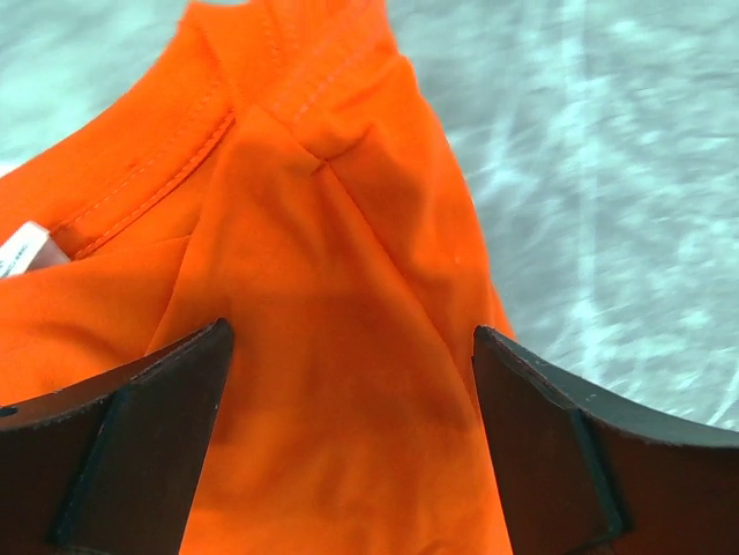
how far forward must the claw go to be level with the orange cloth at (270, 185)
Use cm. 3.5
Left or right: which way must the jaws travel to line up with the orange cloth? left
